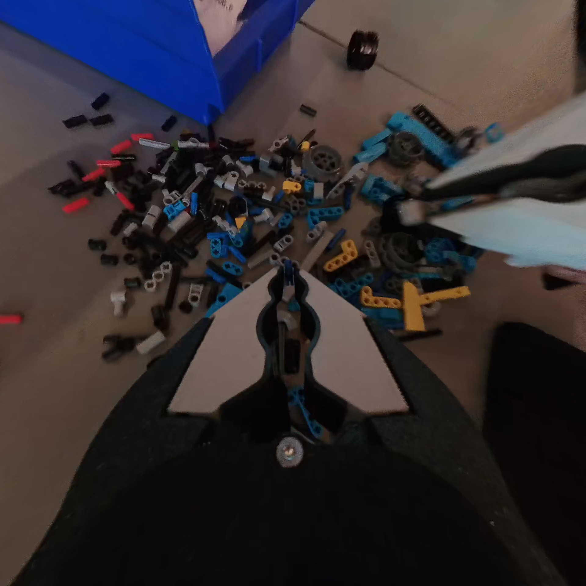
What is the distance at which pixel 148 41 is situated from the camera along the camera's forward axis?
0.166 meters

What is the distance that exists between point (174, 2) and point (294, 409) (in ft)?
0.822

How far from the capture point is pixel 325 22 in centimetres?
29.6

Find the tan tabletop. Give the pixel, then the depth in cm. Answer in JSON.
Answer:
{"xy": [38, 396], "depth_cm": 14.0}

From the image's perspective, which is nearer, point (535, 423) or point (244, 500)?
point (244, 500)

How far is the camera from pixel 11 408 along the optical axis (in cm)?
13.6

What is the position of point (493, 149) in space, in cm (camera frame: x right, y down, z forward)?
(7.3, -5.2, 9.0)

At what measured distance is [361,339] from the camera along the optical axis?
0.279 feet

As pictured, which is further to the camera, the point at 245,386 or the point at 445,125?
the point at 445,125

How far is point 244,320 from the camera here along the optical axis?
0.304 feet

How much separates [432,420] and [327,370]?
0.029 metres

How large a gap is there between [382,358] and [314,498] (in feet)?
0.146

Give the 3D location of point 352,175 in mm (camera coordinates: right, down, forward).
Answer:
(50, -97, 204)

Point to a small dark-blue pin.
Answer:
[287, 275]

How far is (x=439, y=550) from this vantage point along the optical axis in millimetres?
40

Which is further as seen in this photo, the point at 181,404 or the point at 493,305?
the point at 493,305

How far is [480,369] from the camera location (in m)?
0.199

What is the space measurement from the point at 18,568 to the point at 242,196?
0.244 m

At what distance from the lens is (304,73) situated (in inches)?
10.31
